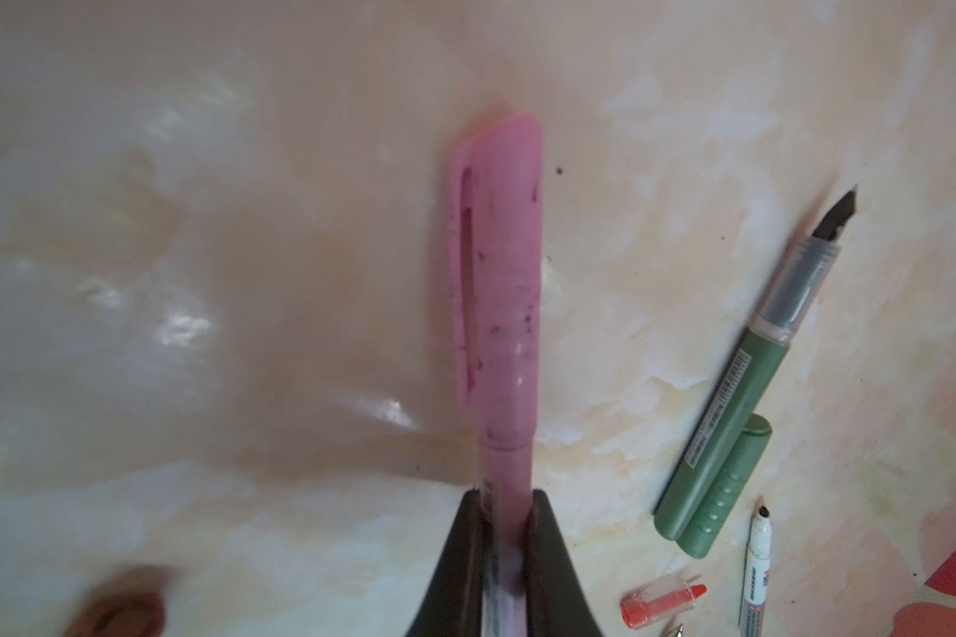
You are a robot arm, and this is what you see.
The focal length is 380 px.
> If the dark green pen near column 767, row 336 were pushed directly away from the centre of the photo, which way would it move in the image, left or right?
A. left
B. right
B
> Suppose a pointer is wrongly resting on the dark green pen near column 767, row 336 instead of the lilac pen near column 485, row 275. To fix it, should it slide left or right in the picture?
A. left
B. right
A
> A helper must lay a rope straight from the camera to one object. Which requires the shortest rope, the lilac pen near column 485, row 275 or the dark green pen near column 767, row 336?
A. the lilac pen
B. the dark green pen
A
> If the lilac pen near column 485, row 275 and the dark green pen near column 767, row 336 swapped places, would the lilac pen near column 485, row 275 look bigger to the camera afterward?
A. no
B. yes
A
